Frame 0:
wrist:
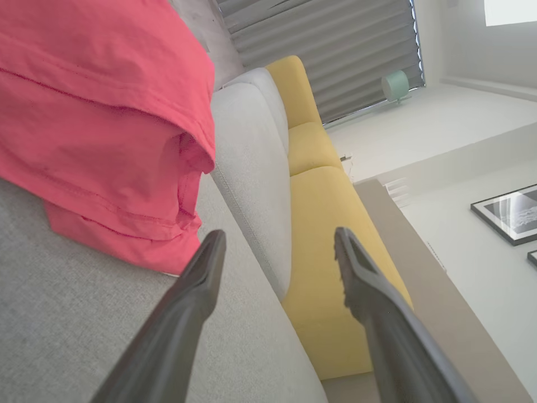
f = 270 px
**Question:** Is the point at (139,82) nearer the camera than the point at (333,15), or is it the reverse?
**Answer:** The point at (139,82).

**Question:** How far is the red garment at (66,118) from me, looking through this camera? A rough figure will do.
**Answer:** 6 inches.

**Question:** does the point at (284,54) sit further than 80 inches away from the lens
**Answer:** Yes.

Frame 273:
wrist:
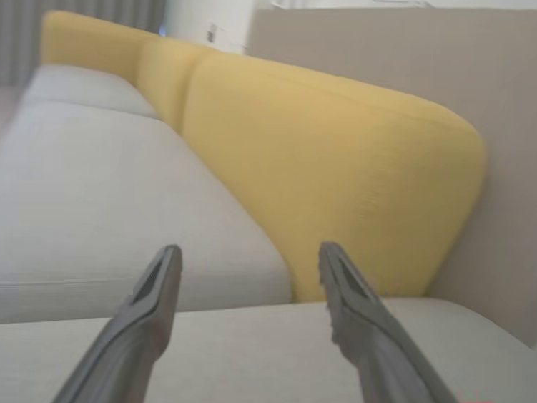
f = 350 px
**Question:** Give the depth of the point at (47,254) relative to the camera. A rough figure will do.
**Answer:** 19 inches.

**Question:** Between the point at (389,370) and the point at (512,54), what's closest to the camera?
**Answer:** The point at (389,370).

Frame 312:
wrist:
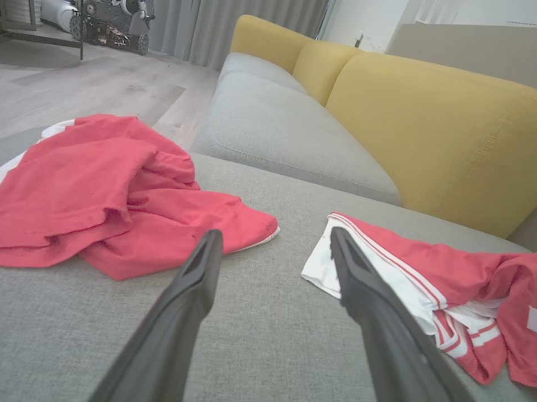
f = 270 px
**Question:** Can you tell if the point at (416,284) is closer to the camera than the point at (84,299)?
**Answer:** No.

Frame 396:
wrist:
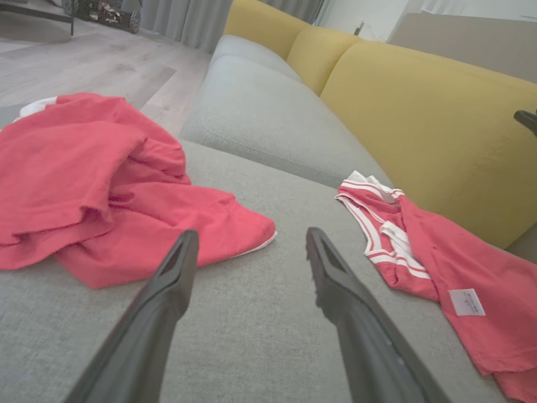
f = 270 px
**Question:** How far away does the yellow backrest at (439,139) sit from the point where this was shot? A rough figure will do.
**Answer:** 28 inches.

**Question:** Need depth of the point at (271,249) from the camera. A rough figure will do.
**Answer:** 10 inches.

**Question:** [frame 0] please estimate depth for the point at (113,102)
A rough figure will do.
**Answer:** 6 inches.

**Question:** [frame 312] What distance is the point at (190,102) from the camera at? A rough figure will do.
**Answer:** 78 inches.

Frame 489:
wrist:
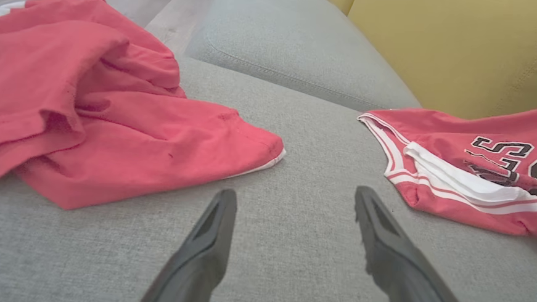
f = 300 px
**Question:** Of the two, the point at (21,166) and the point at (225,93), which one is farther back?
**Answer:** The point at (225,93).

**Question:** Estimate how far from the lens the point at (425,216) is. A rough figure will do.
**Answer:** 11 inches.

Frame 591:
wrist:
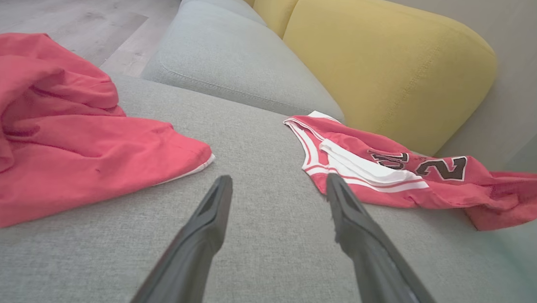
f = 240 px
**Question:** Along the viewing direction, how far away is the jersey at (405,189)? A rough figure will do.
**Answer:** 12 inches.

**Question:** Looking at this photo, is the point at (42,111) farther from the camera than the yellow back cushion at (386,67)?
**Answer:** No.

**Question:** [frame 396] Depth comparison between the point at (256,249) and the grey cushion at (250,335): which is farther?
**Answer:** The point at (256,249).

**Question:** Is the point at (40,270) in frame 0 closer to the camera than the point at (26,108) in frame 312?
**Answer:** Yes.

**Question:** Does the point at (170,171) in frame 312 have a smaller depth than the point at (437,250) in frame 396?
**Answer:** Yes.

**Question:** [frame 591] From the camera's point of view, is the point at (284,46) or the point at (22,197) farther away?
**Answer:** The point at (284,46).

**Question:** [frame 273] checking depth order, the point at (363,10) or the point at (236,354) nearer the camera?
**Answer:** The point at (236,354).

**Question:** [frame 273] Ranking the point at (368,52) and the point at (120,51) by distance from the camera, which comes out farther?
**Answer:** The point at (120,51).

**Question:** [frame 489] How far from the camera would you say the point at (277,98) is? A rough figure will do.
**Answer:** 15 inches.

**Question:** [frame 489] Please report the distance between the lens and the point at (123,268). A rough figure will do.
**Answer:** 6 inches.

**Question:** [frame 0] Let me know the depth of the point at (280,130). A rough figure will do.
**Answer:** 73 inches.

